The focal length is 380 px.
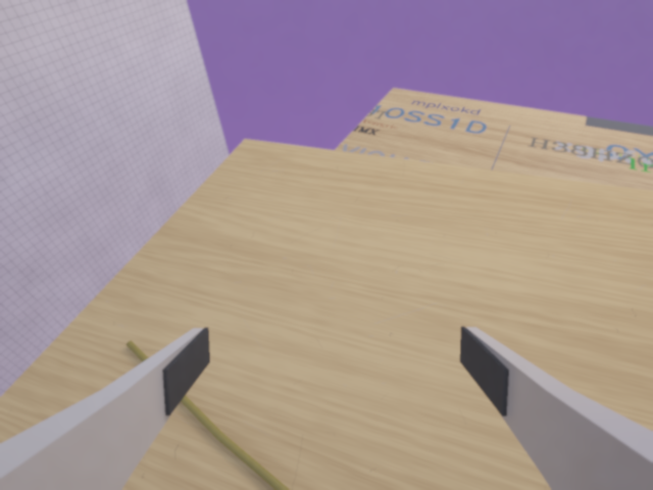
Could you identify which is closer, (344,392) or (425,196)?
(344,392)

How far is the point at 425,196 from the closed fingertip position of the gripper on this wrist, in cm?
21.0

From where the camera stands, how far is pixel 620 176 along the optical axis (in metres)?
0.326

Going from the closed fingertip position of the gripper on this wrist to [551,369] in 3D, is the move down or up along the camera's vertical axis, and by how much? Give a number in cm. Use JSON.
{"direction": "down", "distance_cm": 3.0}

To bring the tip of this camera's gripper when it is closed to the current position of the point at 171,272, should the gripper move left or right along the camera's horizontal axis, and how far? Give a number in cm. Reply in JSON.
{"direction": "left", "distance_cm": 11.6}

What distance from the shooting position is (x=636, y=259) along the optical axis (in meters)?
0.259

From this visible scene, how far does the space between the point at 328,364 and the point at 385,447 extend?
52 millimetres

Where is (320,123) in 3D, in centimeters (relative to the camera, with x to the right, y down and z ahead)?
(-3.0, -64.3, 201.6)

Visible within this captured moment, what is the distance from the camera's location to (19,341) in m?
0.495

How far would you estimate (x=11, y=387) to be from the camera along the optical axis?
222 mm

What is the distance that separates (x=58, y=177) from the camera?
477 mm

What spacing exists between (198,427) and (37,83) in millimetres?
441

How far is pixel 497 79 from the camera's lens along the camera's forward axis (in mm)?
2261

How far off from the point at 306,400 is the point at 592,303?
184 millimetres

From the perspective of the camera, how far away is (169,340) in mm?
238

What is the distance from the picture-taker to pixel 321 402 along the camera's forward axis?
204mm

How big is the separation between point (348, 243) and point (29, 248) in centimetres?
42.5

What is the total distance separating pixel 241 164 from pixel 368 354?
23.6 cm

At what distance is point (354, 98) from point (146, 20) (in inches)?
71.38

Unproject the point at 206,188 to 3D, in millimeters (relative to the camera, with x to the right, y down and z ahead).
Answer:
(-110, -52, 352)

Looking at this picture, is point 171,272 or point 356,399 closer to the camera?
point 356,399

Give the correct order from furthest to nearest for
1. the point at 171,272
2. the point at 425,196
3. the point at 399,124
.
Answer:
1. the point at 399,124
2. the point at 425,196
3. the point at 171,272

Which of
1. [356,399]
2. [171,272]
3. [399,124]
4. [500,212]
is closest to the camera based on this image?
[356,399]

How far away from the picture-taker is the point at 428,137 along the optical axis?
1.285 feet

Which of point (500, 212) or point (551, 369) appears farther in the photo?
point (500, 212)

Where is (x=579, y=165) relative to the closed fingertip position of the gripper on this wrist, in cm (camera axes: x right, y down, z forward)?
(22.2, -10.8, 19.4)

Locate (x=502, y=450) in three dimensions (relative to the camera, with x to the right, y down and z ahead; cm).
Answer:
(8.4, 9.8, 18.2)
